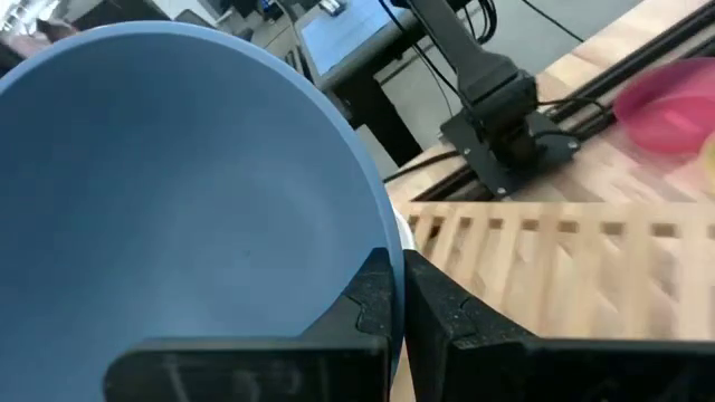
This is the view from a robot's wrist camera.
Estimate the true distance between pixel <438, 155> and pixel <553, 269>.
(A) 39.2 centimetres
(B) 71.7 centimetres
-> (A)
the camera and pixel <516, 277> more than 40 centimetres apart?
(A) Yes
(B) No
-> (B)
Order pixel <191, 295> and pixel <585, 351> by distance to the camera: which is closest?
(A) pixel <585, 351>
(B) pixel <191, 295>
-> (A)
